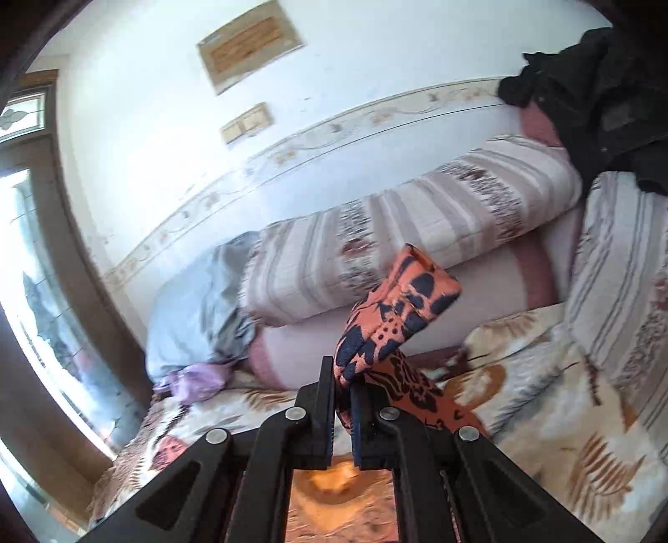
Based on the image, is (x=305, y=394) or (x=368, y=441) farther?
(x=305, y=394)

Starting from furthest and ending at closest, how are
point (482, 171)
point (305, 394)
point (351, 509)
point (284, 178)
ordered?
point (284, 178), point (482, 171), point (351, 509), point (305, 394)

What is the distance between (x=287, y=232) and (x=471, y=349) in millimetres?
447

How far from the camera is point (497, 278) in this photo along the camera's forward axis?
468 millimetres

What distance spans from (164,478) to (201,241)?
948 mm

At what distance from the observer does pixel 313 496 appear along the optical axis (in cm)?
31.1

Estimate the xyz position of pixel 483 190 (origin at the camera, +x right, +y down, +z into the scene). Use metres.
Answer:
(0.245, -0.175, 0.357)

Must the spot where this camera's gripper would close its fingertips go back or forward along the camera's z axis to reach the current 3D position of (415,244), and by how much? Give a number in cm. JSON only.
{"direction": "forward", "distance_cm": 26.4}

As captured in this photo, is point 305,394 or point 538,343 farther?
point 538,343

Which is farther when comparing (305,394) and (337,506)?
(337,506)

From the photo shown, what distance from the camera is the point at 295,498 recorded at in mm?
314

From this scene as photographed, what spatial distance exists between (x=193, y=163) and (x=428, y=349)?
0.92 meters

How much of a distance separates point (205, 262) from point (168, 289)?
0.25 m

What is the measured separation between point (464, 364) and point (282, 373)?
1.426 ft

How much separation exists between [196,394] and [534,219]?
93.7cm

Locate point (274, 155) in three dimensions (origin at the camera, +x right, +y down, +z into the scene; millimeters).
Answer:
(-194, -420, 682)

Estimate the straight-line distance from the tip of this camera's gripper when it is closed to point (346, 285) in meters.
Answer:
0.32

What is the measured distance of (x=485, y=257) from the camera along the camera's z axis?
18.74 inches

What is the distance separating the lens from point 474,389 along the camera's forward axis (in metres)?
0.39

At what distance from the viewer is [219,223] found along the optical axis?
79.6 cm

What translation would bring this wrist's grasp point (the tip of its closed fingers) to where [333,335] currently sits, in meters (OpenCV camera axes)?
(-0.012, 0.054, 0.437)

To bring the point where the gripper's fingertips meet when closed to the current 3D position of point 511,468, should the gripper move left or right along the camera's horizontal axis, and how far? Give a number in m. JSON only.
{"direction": "right", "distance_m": 0.043}

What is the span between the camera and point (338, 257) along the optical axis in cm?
43.1

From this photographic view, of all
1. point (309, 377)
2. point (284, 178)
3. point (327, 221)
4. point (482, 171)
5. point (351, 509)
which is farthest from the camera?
point (284, 178)

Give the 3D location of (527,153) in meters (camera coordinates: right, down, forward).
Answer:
(0.356, -0.265, 0.328)

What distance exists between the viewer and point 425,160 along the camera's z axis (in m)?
0.64

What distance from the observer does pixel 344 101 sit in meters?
0.58
